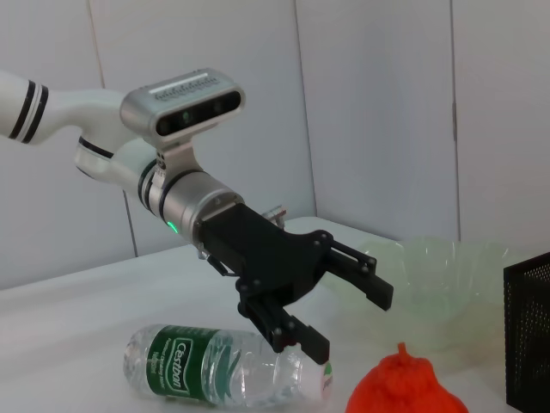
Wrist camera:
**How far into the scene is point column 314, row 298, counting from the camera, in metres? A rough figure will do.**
0.64m

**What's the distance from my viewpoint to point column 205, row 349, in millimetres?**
423mm

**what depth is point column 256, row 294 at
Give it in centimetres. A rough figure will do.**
34cm

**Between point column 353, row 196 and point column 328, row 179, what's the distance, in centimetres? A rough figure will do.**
8cm

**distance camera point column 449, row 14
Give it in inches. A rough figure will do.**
25in

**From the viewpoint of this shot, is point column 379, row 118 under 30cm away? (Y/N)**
N

